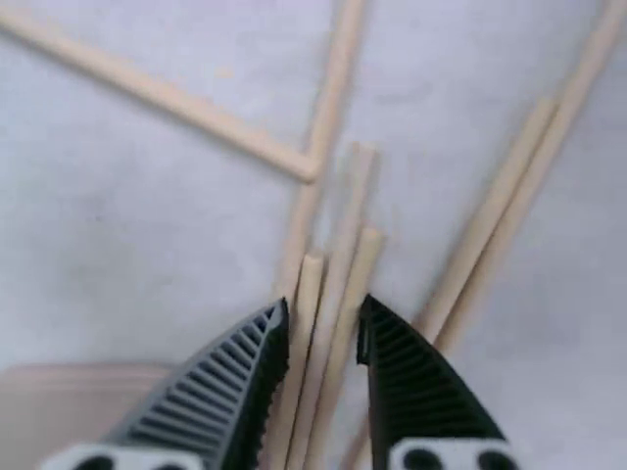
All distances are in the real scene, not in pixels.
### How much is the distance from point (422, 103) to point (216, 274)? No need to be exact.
6 centimeters

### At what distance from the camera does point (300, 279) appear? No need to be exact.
12 centimeters

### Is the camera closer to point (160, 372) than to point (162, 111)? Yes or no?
No

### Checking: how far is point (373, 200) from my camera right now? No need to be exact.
11 centimeters

